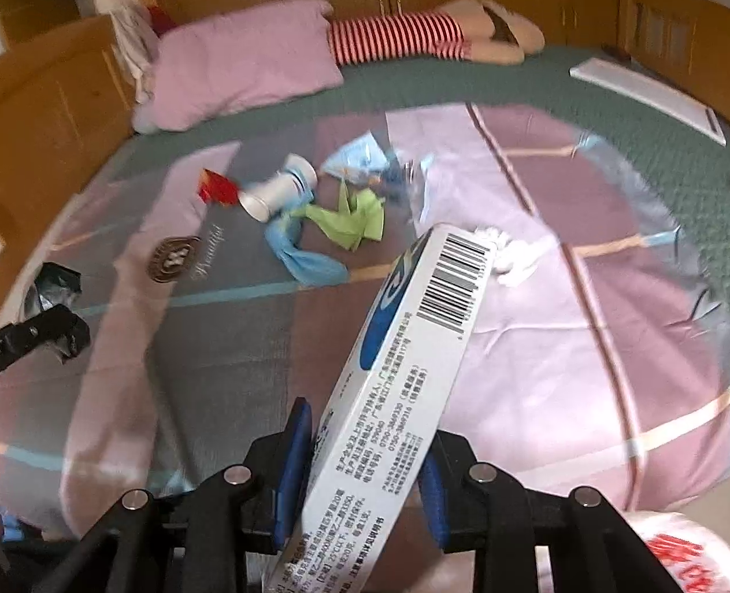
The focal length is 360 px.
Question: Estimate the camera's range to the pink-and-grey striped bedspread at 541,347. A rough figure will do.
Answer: About 10 in from the camera.

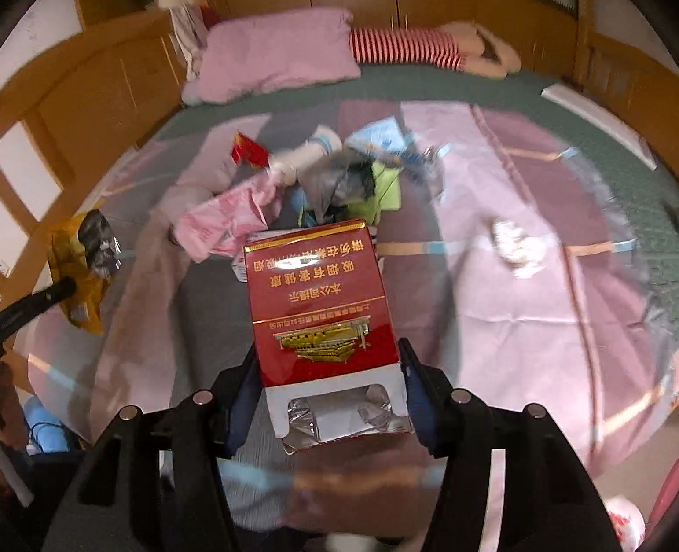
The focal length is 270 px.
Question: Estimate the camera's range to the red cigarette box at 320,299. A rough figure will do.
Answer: About 4 in from the camera.

